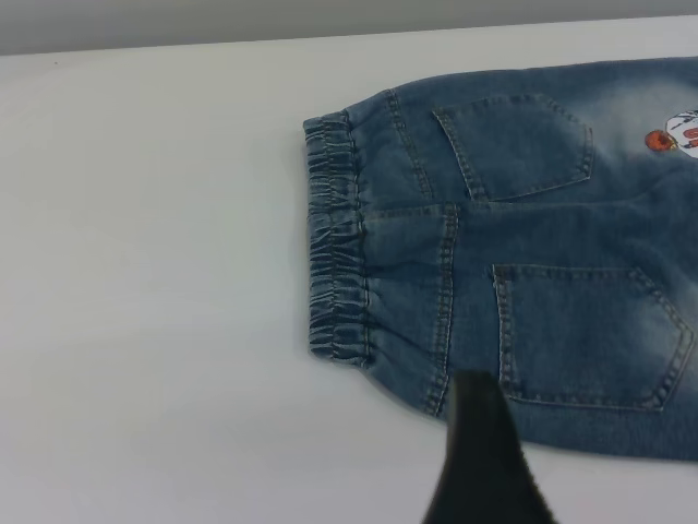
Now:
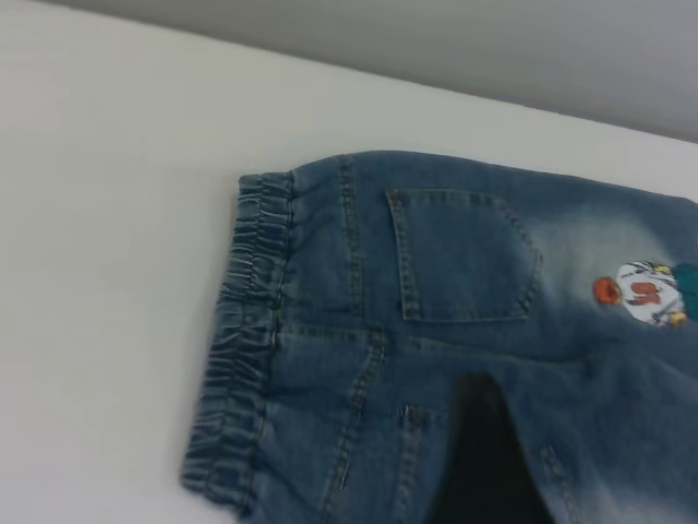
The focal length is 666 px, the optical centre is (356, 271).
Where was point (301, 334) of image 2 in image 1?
[382, 218]
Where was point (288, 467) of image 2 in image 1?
[398, 324]
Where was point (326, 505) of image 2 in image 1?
[438, 348]
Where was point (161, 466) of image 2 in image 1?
[293, 344]
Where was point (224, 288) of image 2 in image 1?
[310, 207]
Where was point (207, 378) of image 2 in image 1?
[313, 271]
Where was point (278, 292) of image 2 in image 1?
[356, 200]
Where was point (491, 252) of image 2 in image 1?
[540, 135]
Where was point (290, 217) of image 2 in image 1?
[353, 144]
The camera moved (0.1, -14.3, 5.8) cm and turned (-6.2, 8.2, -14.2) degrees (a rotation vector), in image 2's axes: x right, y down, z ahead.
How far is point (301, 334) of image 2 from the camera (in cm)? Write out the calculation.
Match in image 1: (382, 218)
Lens distortion: small
With the camera's turn undone = (382, 218) rotated by (6.2, -8.2, 14.2) degrees = (308, 141)
Disparity in y = 141 − 334 = -193 px
Pixels from centre = 141 − 271 = -130 px
Depth = (focal length × move down − pixels from centre × move ahead) / disparity = (666 × (-14.3) − (-130) × 5.8) / (-193) = (-9523.8 − (-754)) / (-193) = -8769.8 / (-193) = 45.4 cm
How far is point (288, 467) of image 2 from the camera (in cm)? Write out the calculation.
Match in image 1: (398, 324)
Lens distortion: small
With the camera's turn undone = (398, 324) rotated by (6.2, -8.2, 14.2) degrees = (298, 249)
Disparity in y = 249 − 467 = -218 px
Pixels from centre = 249 − 271 = -22 px
Depth = (focal length × move down − pixels from centre × move ahead) / disparity = (666 × (-14.3) − (-22) × 5.8) / (-218) = (-9523.8 − (-127.6)) / (-218) = -9396.2 / (-218) = 43.1 cm
